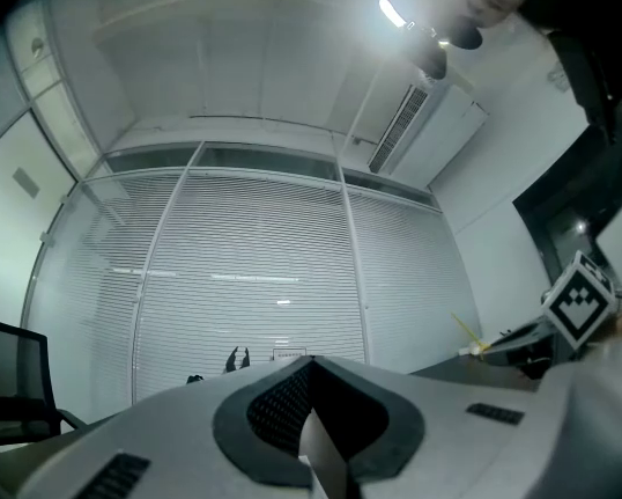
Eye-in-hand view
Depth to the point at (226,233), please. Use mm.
1010 millimeters from the camera.
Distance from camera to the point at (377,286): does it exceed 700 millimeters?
yes
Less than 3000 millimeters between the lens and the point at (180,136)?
yes
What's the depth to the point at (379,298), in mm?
Somewhere near 1050 millimeters.
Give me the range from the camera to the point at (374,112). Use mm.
1766 millimeters.
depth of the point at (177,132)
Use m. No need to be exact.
The point at (177,132) sits about 1.39 meters away.
